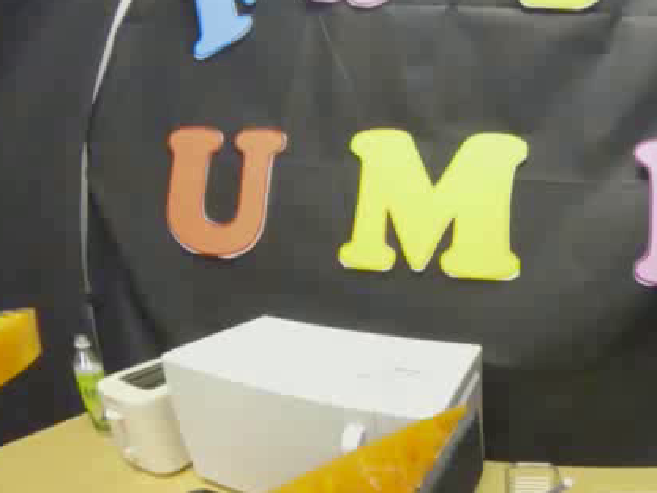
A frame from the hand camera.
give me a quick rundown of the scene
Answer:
A white microwave and a cream toaster sit on a light wood table, with a green-labelled bottle by the toaster. Behind them is a black sheet with colourful letters on it, including an orange U and a yellow M. Orange gripper fingers show at the edges of the view.
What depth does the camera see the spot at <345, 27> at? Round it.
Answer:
about 41 inches
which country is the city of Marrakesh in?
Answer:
Morocco
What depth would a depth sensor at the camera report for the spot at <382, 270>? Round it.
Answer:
about 39 inches
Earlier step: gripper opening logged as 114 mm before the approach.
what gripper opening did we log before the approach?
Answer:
The logged gripper opening was 114 mm.
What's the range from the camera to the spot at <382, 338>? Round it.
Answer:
about 35 inches
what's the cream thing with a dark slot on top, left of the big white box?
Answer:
A toaster
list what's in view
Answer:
Microwave, toaster, bottle, table, colourful letters, black backdrop, orange gripper fingers
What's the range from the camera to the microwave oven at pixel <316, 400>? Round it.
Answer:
about 24 inches
